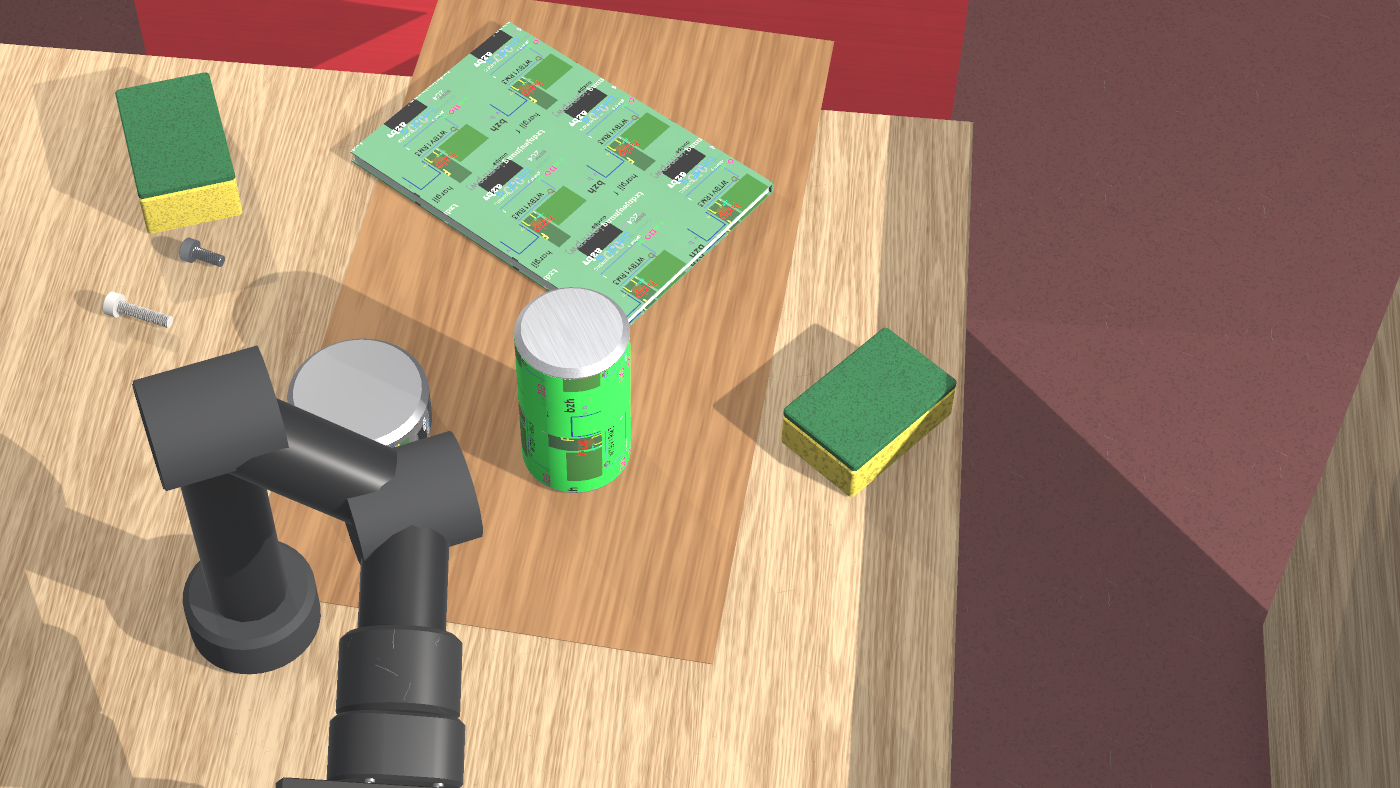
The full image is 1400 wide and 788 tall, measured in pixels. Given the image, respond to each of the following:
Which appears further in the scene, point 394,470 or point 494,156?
point 494,156

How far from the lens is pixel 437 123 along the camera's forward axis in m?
1.62

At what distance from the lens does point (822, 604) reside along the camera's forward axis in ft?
4.65

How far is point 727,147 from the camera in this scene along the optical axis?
1.63m

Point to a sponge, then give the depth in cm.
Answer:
(178, 152), 156.4 cm

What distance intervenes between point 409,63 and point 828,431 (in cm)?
81.7

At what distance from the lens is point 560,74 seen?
5.426 ft

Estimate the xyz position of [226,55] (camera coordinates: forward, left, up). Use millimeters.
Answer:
(2143, 417, 298)

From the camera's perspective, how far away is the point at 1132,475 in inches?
87.94

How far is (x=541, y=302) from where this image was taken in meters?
1.39

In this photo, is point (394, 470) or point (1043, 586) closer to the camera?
point (394, 470)

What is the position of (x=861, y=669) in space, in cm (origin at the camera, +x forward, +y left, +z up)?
(139.2, -9.2, -15.8)

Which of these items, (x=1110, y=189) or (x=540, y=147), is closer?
(x=540, y=147)

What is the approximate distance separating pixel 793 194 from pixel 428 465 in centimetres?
47.1

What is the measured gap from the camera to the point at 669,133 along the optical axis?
63.91 inches

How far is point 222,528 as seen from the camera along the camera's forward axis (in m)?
1.29

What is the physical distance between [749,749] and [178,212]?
524 millimetres

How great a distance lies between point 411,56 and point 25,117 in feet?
1.76
